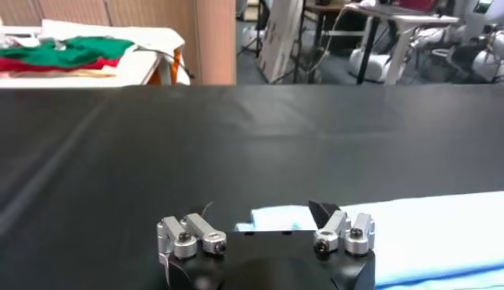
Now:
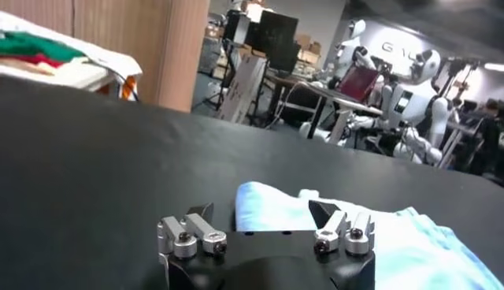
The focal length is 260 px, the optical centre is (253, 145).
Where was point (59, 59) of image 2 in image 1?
[115, 56]
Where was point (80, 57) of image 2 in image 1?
[130, 47]
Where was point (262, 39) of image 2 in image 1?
out of view
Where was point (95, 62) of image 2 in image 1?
[144, 47]
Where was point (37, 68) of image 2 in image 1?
[101, 72]
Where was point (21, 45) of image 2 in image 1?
[83, 53]
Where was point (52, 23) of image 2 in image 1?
[88, 10]
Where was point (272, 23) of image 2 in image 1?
out of view
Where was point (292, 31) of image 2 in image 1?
out of view
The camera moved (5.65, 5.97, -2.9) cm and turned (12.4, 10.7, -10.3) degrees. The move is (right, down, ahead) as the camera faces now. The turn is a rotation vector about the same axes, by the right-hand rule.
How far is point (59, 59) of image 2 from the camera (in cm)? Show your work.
Match in image 1: (115, 56)
Lens distortion: small
Corrected for the turn = (115, 56) rotated by (-12.4, -10.7, 10.3) degrees = (72, 80)
Parallax in y = 80 - 59 = 21 px
Pixels from centre = 80 - 145 = -65 px
Depth = (focal length · move down - pixels from centre · move ahead) / parallax = (260 · 5.97 - (-65) · (-2.9)) / 21 = (1552.2 - 188.5) / 21 = 1363.7 / 21 = 64.9 cm
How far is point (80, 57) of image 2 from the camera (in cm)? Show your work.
Match in image 1: (130, 47)
Lens distortion: small
Corrected for the turn = (130, 47) rotated by (-12.4, -10.7, 10.3) degrees = (92, 75)
Parallax in y = 75 - 57 = 18 px
Pixels from centre = 75 - 145 = -70 px
Depth = (focal length · move down - pixels from centre · move ahead) / parallax = (260 · 5.97 - (-70) · (-2.9)) / 18 = (1552.2 - 203) / 18 = 1349.2 / 18 = 75.0 cm
